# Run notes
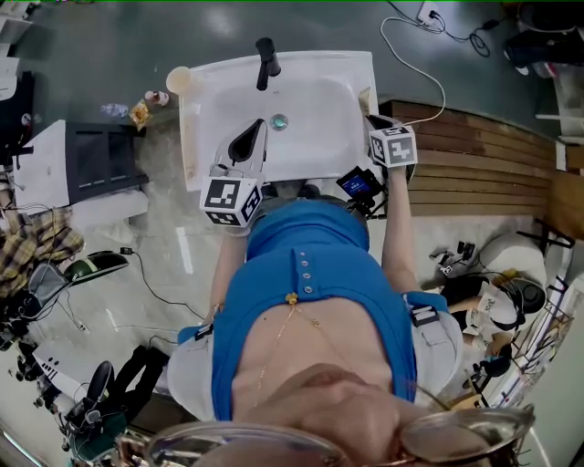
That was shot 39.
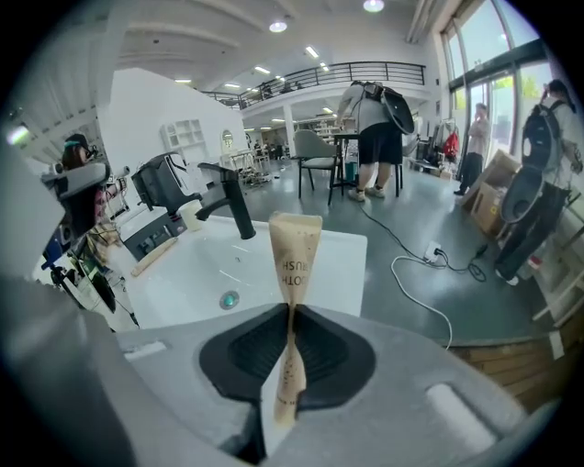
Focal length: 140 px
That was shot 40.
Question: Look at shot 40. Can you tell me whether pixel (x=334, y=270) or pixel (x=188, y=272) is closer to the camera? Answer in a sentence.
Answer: It's pixel (x=334, y=270).

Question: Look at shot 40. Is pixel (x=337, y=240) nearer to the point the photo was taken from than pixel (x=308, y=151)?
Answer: Yes

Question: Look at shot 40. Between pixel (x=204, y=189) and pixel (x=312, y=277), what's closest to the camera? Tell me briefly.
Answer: Closer: pixel (x=312, y=277)

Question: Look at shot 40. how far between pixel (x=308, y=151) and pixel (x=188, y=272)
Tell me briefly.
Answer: Looks like 55.5 inches.

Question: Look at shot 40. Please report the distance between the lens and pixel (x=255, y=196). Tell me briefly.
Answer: 85.4 inches from the camera.

